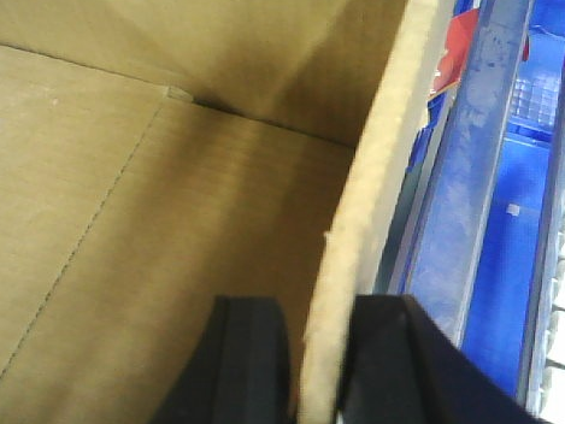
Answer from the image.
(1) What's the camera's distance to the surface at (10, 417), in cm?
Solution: about 27.8 centimeters
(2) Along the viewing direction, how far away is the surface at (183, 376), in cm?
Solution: about 9.0 centimeters
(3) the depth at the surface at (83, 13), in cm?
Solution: about 31.7 centimeters
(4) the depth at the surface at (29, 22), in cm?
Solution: about 34.2 centimeters
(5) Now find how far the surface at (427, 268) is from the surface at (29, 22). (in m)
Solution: about 0.266 meters
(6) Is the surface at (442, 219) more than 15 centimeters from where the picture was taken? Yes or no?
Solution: yes
